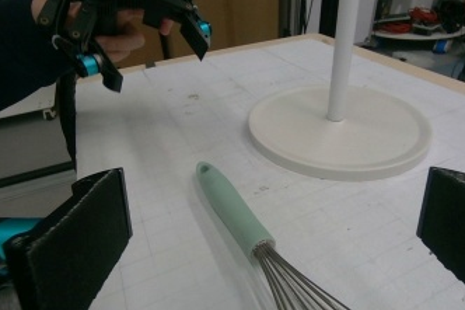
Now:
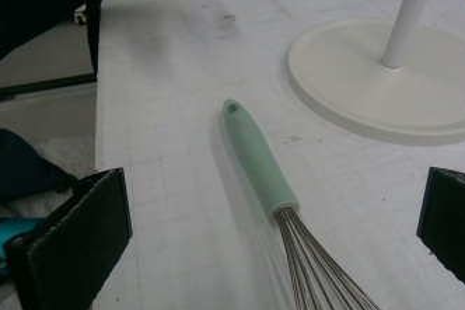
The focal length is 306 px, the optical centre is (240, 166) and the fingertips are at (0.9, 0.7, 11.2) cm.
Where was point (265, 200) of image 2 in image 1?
[244, 242]
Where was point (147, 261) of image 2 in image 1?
out of view
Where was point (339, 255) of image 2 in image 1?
[318, 283]
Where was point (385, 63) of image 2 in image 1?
[330, 118]
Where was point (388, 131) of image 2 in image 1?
[342, 171]
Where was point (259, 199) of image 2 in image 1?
[238, 243]
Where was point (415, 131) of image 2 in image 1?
[363, 168]
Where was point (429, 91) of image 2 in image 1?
[369, 136]
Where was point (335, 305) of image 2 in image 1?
out of view
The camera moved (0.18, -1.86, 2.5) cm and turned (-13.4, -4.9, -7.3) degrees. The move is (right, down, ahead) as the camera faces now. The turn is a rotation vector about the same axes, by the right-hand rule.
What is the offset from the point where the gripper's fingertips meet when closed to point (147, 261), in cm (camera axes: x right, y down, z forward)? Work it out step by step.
Same point in image 1: out of view, so can't triangulate
Depth ≈ 18.7 cm
Right of the camera = (x - centre x) × depth / focal length = (147 - 240) × 18.7 / 306 = -5.7 cm
Down from the camera = (y - centre y) × depth / focal length = (261 - 166) × 18.7 / 306 = 5.8 cm
From the fingertips = (right, down, depth) - fingertips = (-5.7, 5.8, 18.7) - (0.9, 0.7, 11.2) = (-6.6, 5.1, 7.5) cm
Between the fingers? no
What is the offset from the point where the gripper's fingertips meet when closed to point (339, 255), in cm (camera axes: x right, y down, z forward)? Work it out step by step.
Same point in image 1: (318, 283)
Lens distortion: small
Corrected for the turn = (318, 283) rotated by (13.4, 4.9, 7.3) degrees = (330, 218)
Parallax in y = 218 - 255 = -37 px
Pixels from centre = 218 - 166 = 52 px
Depth = (focal length × move down - pixels from centre × move ahead) / parallax = (306 × (-1.86) - 52 × 2.5) / (-37) = (-569.16 - 130) / (-37) = -699.16 / (-37) = 18.9 cm
Right of the camera = (x - centre x) × depth / focal length = (339 - 240) × 18.9 / 306 = 6.1 cm
Down from the camera = (y - centre y) × depth / focal length = (255 - 166) × 18.9 / 306 = 5.5 cm
From the fingertips = (right, down, depth) - fingertips = (6.1, 5.5, 18.9) - (0.9, 0.7, 11.2) = (5.2, 4.8, 7.7) cm
Between the fingers? no
